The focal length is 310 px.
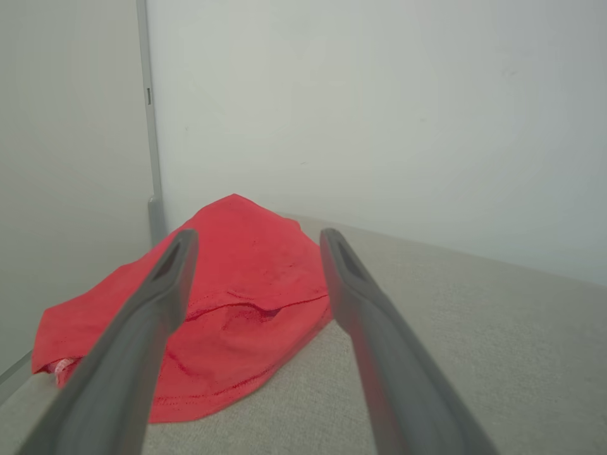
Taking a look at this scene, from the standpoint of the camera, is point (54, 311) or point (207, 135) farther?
point (207, 135)

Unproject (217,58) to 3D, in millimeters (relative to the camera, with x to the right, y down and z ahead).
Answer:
(-177, -352, 613)

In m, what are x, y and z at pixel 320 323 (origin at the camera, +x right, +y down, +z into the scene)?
(0.015, 0.092, 0.303)

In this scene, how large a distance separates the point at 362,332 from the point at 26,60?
2.066 feet

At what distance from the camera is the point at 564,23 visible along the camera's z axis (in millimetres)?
464

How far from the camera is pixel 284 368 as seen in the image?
0.863 feet

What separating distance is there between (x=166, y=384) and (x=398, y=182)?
20.83 inches

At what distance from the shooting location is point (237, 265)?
310 millimetres

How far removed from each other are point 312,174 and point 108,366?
24.69 inches

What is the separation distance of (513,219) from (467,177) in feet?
0.370

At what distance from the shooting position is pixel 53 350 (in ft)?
0.759

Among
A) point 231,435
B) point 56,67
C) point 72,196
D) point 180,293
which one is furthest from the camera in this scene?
point 72,196

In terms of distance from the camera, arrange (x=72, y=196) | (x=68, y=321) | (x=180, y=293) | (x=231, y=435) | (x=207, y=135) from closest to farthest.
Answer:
(x=180, y=293) → (x=231, y=435) → (x=68, y=321) → (x=72, y=196) → (x=207, y=135)

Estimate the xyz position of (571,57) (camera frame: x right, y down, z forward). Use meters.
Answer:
(0.402, -0.254, 0.479)

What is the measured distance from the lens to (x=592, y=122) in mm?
505

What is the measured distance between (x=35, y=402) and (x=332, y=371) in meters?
0.244

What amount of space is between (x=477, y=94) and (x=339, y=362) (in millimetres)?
494

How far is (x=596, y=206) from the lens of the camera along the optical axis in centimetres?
55.1

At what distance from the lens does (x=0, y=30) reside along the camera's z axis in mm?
371

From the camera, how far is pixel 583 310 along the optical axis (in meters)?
0.370

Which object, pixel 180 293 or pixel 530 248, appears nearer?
pixel 180 293

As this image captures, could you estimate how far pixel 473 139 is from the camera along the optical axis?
0.559m

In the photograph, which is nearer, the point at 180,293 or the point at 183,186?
the point at 180,293
